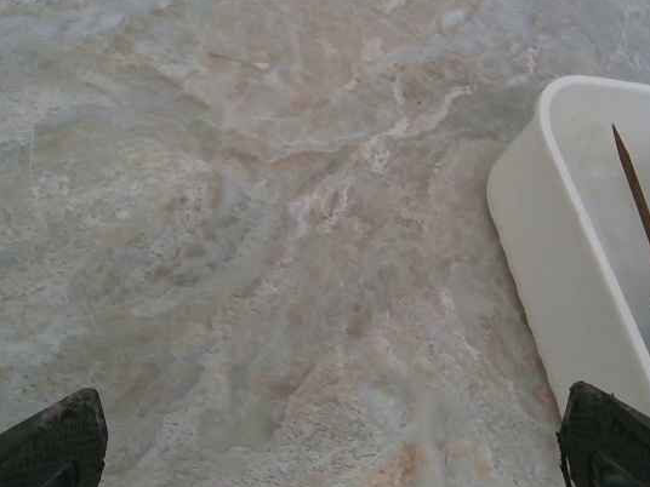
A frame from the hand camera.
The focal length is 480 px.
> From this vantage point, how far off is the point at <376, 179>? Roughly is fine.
That's 26 cm.
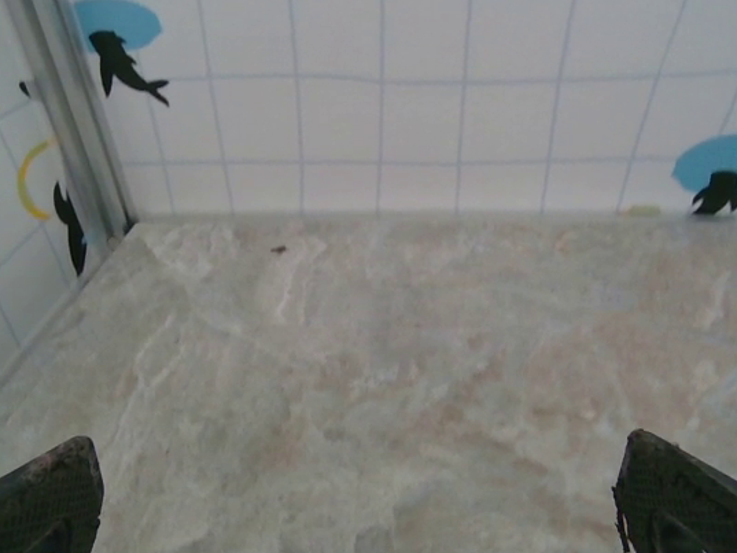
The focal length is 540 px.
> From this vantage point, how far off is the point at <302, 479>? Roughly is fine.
That's 27 cm.
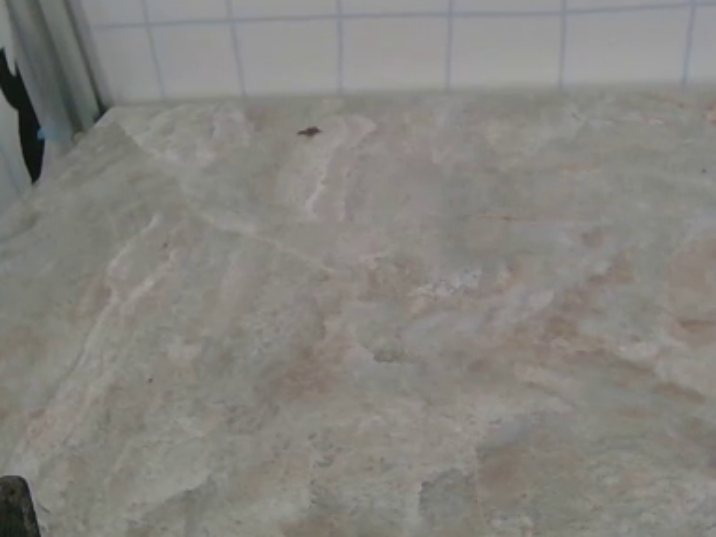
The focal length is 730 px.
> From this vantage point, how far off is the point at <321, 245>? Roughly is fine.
That's 34 cm.
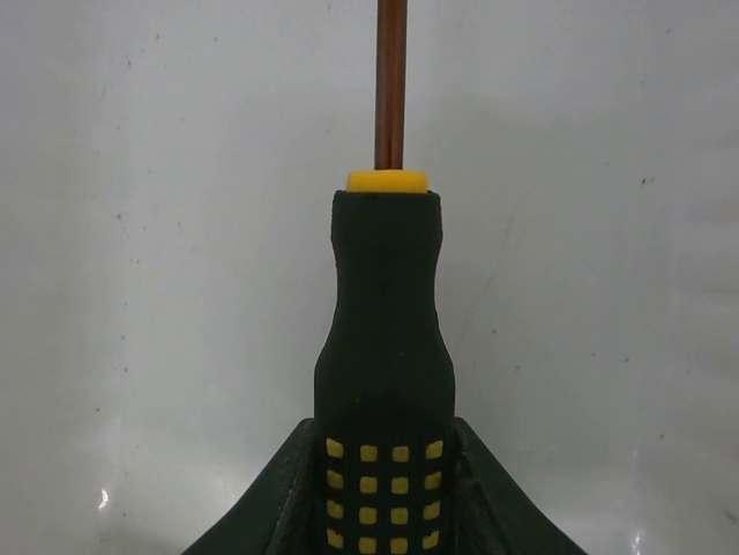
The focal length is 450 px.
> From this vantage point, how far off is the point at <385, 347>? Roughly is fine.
That's 7 cm.
